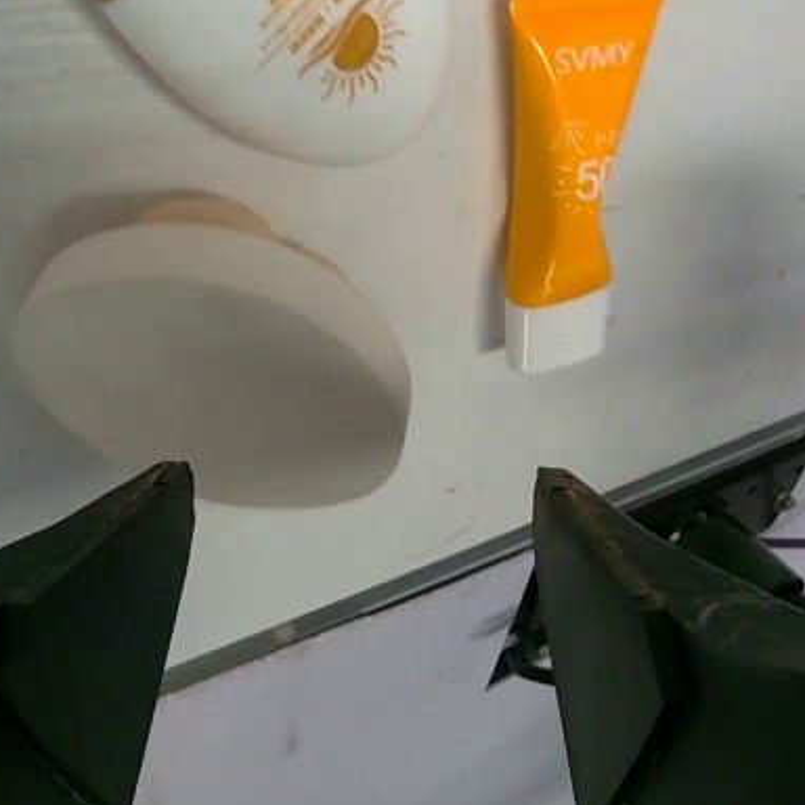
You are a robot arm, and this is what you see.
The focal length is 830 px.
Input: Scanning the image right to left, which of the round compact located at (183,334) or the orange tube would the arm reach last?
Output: the round compact
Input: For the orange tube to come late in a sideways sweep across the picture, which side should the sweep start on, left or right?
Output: left
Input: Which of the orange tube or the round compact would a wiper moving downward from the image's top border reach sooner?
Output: the orange tube
